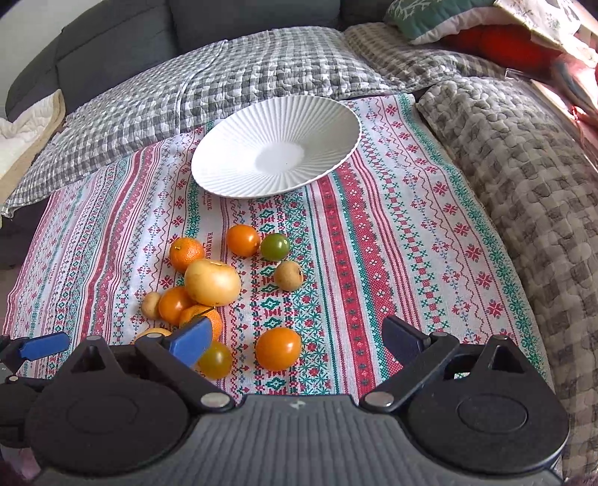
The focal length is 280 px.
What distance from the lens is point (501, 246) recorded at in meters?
0.215

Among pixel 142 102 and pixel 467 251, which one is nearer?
pixel 467 251

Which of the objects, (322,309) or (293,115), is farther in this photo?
(293,115)

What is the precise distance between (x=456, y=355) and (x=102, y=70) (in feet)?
4.016

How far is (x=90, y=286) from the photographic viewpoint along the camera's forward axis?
0.284 meters

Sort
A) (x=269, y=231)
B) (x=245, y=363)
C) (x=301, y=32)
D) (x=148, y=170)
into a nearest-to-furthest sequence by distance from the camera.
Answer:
(x=245, y=363), (x=269, y=231), (x=148, y=170), (x=301, y=32)

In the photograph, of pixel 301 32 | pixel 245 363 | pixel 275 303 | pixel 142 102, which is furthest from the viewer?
pixel 301 32

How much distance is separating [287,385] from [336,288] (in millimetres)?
91

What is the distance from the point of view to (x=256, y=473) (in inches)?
1.42

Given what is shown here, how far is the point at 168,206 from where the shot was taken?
1.105ft

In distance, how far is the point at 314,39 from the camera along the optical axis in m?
0.544

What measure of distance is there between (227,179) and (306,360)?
0.215 metres

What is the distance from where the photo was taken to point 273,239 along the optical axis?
0.253 meters

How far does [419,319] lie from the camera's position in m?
0.207

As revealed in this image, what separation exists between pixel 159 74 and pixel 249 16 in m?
0.329

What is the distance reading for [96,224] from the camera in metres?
0.358

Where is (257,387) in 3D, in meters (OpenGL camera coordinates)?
(-0.031, -0.105, -0.200)

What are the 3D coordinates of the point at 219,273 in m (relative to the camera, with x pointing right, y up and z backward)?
(-0.063, -0.016, -0.224)

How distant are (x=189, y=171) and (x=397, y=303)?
314mm

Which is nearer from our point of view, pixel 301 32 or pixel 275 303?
pixel 275 303

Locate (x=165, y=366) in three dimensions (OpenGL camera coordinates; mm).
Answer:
(-37, -32, -68)

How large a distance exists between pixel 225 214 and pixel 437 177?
24.0cm

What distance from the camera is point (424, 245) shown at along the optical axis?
0.776 ft
